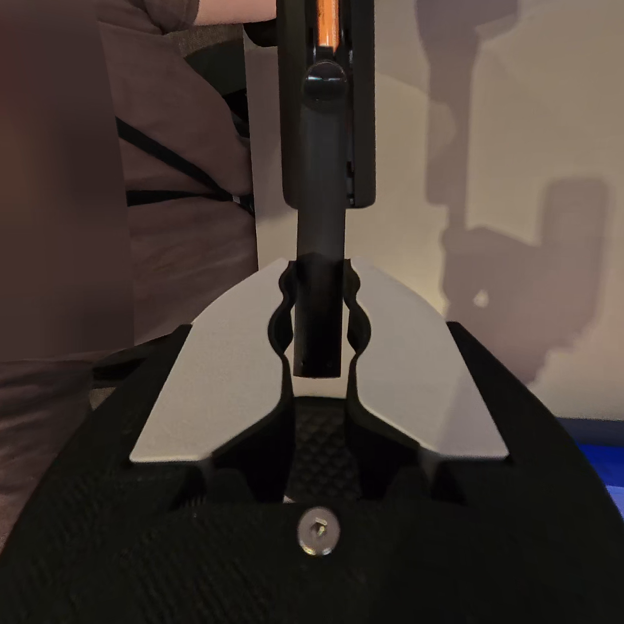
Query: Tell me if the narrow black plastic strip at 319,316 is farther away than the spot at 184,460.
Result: yep
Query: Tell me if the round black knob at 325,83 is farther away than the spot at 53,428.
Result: nope
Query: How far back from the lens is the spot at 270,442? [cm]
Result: Somewhere near 7.4 centimetres.
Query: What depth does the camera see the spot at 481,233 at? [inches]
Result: Roughly 13.8 inches from the viewpoint.
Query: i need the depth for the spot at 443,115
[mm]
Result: I'd say 354 millimetres.
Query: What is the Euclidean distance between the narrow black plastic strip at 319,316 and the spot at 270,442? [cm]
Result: The distance is about 7.6 centimetres.
